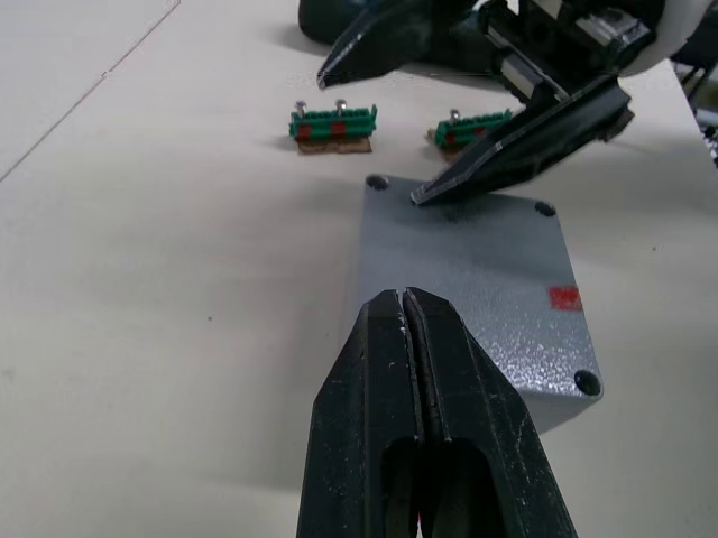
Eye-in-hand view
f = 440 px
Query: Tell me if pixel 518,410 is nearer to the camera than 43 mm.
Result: No
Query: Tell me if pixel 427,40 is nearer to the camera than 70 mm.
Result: No
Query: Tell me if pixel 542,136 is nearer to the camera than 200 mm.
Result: Yes
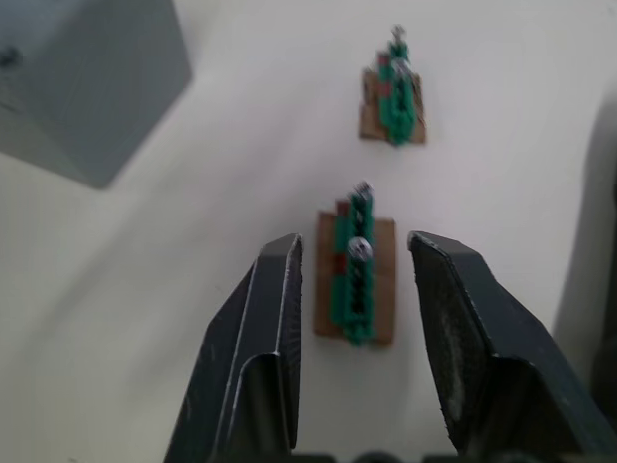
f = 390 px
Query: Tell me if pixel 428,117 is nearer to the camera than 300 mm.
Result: Yes
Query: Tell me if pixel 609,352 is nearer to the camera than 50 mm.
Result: No
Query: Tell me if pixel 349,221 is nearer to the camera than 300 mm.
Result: Yes
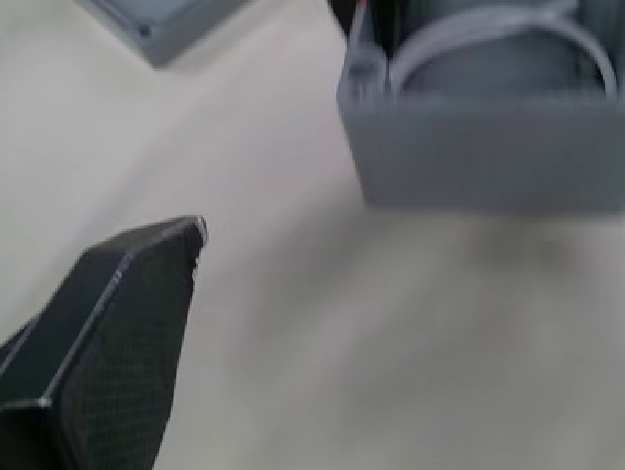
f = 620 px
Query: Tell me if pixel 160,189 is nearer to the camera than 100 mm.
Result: No
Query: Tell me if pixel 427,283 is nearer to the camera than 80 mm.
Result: No
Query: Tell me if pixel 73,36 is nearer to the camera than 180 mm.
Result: No
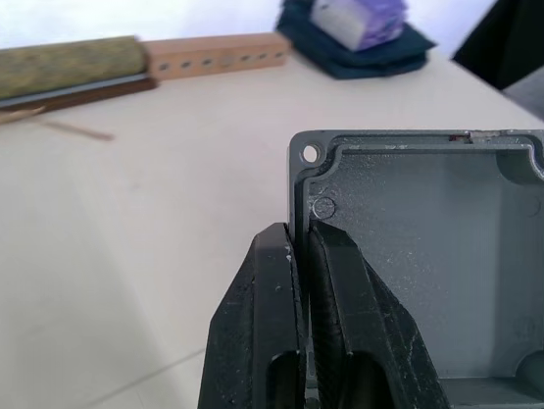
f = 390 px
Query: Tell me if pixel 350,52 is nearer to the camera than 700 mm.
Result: Yes
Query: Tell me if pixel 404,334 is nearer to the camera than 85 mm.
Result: Yes
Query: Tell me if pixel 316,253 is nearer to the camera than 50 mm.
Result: No
